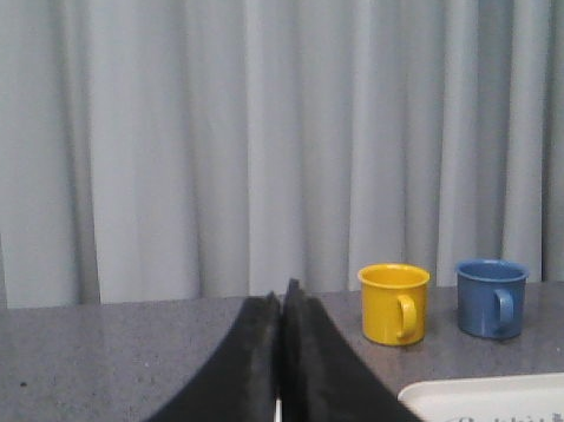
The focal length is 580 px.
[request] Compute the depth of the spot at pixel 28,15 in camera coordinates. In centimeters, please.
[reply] 67.6 centimeters
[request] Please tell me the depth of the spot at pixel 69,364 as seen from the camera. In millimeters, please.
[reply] 590 millimeters
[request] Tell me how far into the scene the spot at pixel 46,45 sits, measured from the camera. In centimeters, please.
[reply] 68.8 centimeters
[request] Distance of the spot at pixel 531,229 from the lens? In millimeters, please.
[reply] 768 millimeters
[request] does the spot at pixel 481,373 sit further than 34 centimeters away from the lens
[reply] Yes
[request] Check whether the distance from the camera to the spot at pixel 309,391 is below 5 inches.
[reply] Yes
